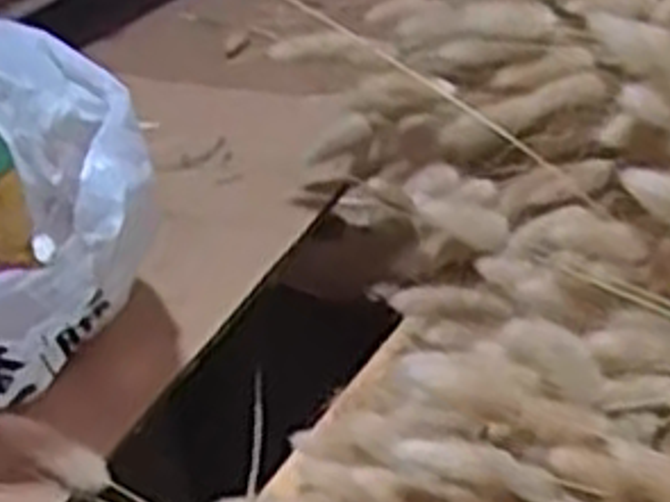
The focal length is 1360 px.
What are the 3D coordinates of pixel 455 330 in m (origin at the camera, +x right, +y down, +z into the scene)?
(0.058, 0.038, 0.657)

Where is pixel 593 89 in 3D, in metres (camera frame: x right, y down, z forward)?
(0.125, -0.078, 0.671)

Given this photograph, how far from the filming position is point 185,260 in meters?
0.768

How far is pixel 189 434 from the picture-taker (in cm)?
84.4

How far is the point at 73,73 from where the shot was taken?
630mm

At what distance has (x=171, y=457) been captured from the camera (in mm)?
842

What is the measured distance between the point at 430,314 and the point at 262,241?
0.137 metres

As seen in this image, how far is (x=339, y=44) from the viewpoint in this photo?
28.04 inches

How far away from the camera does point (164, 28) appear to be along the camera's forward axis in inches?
54.43

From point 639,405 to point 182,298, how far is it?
0.884 feet

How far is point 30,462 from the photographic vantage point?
614 mm

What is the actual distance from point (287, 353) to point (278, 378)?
0.057 ft

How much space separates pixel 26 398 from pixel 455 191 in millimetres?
249

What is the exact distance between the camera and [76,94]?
0.615 meters

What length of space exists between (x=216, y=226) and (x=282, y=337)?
106 millimetres

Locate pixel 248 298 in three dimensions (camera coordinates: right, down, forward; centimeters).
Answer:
(-4.7, 2.6, 74.0)

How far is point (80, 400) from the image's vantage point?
2.111ft
